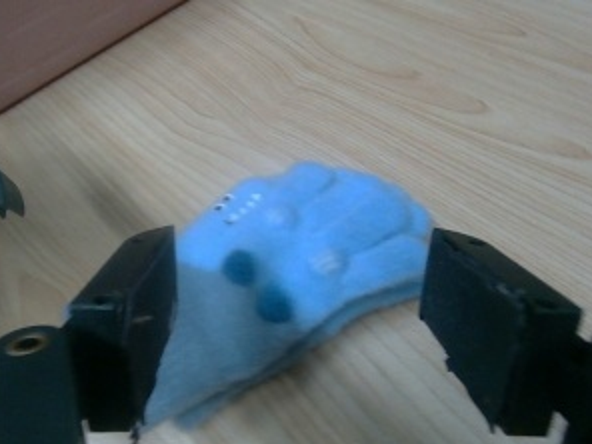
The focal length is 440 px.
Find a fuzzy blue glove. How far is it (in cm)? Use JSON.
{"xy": [301, 255], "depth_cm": 17.3}
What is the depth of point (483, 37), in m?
0.246
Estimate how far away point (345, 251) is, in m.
0.172
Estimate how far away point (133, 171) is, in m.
0.236
